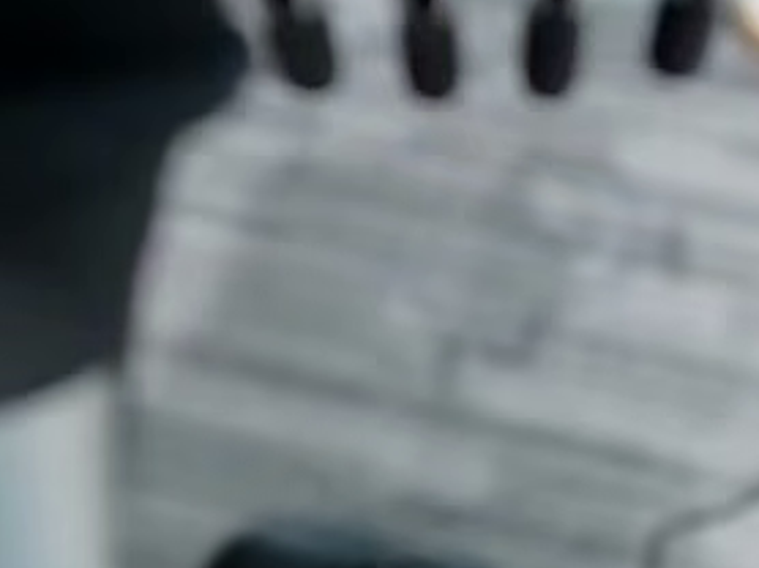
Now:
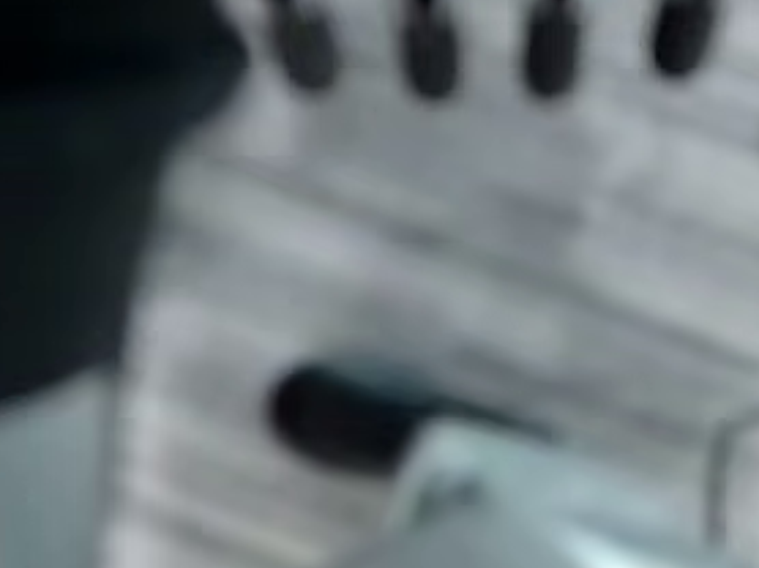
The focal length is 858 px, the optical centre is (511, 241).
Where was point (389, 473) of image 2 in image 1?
out of view
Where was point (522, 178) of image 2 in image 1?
[438, 321]
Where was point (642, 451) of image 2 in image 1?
out of view
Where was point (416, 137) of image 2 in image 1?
[331, 295]
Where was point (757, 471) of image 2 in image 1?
out of view
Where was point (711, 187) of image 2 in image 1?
[617, 305]
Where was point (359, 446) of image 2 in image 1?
out of view
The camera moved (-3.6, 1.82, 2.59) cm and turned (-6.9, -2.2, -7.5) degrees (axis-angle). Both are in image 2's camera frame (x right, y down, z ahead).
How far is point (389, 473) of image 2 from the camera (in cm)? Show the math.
Same point in image 1: out of view, so can't triangulate
Depth ≈ 49.0 cm
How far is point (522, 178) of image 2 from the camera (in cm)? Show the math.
Same point in image 1: (438, 321)
Lens distortion: small
Corrected for the turn = (438, 321) rotated by (6.9, 2.2, 7.5) degrees = (468, 210)
Disparity in x = 468 − 522 = -54 px
Pixels from centre = 468 − 511 = -43 px
Depth = (focal length × move right − pixels from centre × move ahead) ÷ disparity = (858 × (-3.6) − (-43) × 2.59) ÷ (-54) = (-3088.8 − (-111.37)) ÷ (-54) = -2977.43 ÷ (-54) = 55.1 cm
